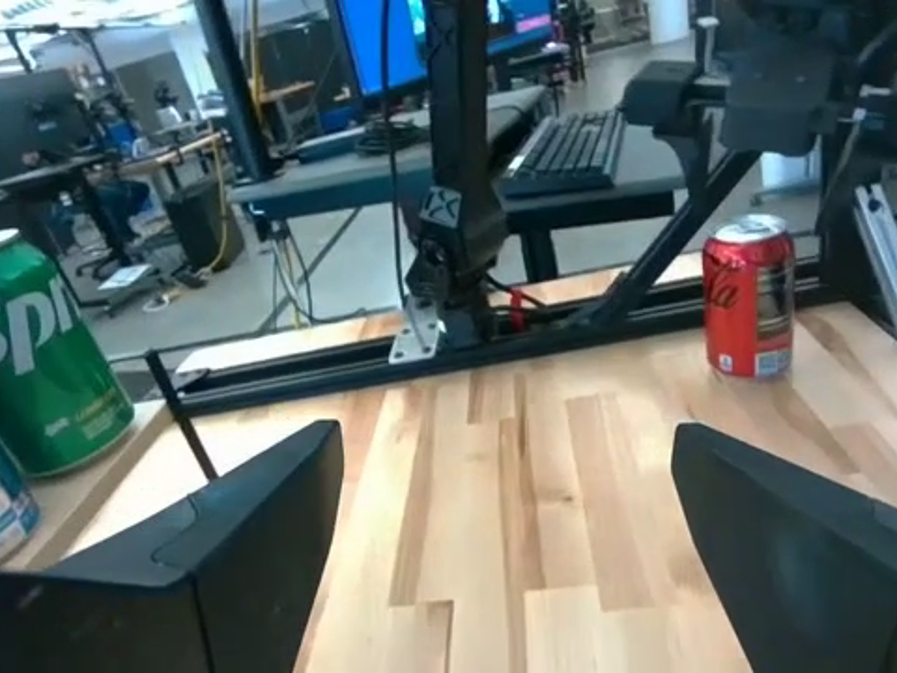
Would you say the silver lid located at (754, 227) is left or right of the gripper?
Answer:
Right for the silver lid located at (754, 227).
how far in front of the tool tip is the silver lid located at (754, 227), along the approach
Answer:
Around 36.2 cm to go.
